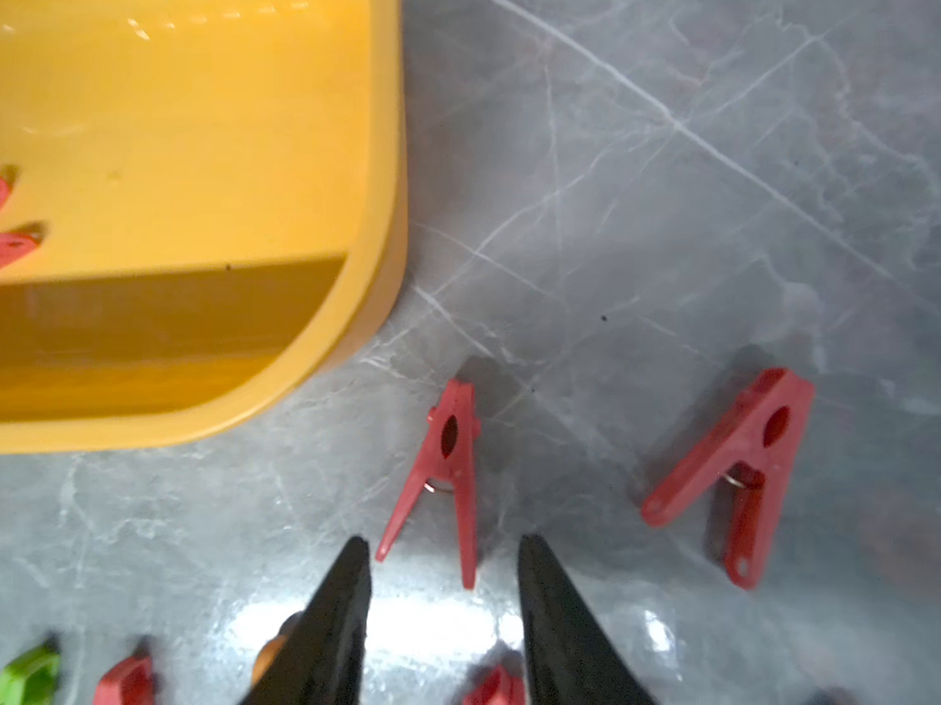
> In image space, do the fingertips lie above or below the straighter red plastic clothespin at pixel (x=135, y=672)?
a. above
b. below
a
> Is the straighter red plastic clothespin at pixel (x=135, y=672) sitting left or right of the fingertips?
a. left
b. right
a
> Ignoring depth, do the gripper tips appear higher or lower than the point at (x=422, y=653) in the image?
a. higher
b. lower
a
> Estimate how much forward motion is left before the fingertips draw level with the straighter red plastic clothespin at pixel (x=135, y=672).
1.0 centimeters
